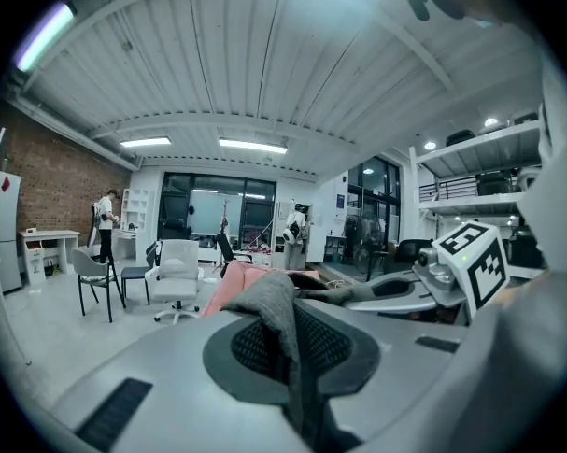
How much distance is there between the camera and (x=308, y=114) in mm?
1855

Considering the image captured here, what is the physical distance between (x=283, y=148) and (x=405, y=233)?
6470 mm

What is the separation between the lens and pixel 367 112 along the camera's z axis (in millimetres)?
1563

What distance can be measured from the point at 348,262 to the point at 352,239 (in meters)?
0.797

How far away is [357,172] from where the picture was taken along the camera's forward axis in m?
5.146

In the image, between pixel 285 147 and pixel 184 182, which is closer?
pixel 285 147

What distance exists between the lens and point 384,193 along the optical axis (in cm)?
536.7

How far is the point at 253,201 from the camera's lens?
167.79 inches

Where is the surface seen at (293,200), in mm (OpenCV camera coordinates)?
(280, -720, 3818)

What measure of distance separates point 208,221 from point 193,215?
519 mm

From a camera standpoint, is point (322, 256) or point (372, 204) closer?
point (322, 256)

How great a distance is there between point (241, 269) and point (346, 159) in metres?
3.070

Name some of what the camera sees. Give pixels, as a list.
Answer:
- grey strap [280,319]

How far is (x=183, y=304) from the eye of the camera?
4.749 ft

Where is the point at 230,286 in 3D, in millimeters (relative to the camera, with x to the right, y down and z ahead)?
(-347, 387, 844)

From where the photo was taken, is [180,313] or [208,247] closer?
[180,313]

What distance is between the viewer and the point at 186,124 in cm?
178.2

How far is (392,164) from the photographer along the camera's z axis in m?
5.639
